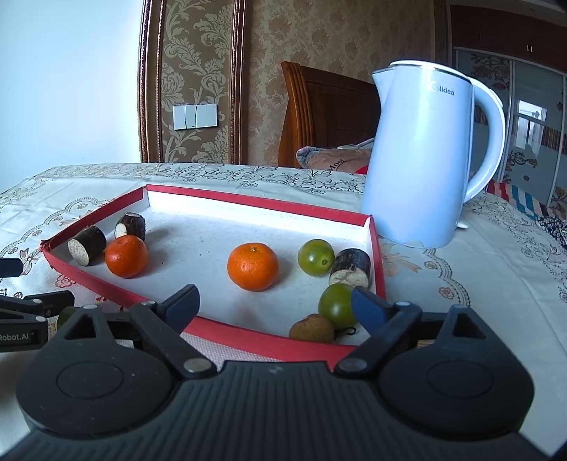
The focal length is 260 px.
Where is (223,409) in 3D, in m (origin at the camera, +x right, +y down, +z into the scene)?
(-0.011, 0.035, 0.042)

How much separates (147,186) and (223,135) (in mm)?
719

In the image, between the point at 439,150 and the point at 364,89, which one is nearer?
the point at 439,150

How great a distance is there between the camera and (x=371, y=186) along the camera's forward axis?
0.342 metres

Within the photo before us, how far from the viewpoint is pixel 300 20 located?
3.288 ft

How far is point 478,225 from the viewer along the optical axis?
1.228 ft

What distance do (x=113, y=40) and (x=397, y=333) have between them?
105.6 centimetres

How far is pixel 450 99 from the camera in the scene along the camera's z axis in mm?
236

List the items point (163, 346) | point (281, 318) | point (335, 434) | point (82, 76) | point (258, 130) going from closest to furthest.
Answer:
point (335, 434) → point (163, 346) → point (281, 318) → point (82, 76) → point (258, 130)

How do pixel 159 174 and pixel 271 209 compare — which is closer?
pixel 271 209

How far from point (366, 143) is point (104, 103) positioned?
4.244 ft

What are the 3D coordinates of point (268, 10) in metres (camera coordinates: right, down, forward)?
(-0.057, -0.987, 0.887)

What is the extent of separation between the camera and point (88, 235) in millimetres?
220

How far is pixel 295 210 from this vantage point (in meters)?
0.313

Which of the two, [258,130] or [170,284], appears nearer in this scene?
[170,284]

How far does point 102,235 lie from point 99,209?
0.059 m

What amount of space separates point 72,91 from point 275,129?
2.968ft

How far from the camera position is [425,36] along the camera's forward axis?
170.3 cm

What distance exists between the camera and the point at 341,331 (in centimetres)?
18.2

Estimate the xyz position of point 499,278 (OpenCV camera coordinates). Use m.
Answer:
(0.266, 0.061, 0.242)

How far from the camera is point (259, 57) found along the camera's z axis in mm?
979

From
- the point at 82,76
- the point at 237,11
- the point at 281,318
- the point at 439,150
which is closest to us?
the point at 281,318

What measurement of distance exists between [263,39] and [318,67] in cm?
35.7
